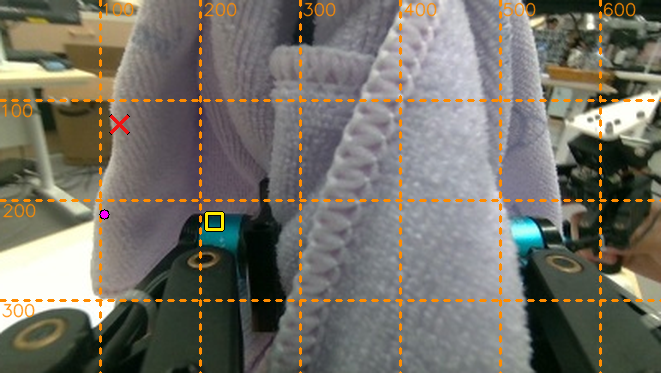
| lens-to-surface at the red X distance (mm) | 89 |
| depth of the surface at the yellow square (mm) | 88 |
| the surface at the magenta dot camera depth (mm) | 98 |
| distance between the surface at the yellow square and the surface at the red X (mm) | 35 |
